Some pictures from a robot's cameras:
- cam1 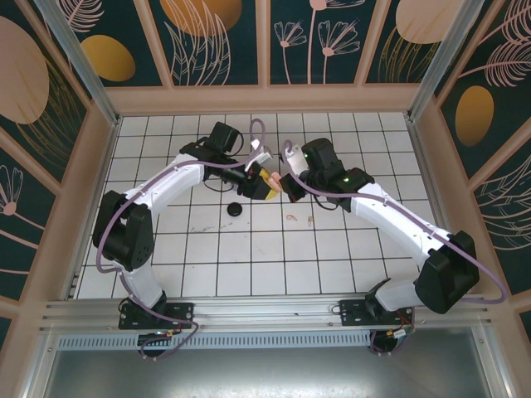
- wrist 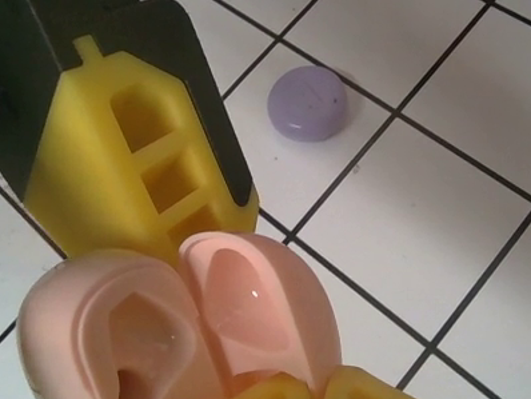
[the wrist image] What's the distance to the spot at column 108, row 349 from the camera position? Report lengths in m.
approximately 0.076 m

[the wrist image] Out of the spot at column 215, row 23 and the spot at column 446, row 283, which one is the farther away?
the spot at column 215, row 23

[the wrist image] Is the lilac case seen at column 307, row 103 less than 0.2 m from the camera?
no

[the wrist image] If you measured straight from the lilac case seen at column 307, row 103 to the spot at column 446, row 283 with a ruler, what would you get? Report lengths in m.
approximately 0.132 m

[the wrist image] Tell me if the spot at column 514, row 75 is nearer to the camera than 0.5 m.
yes

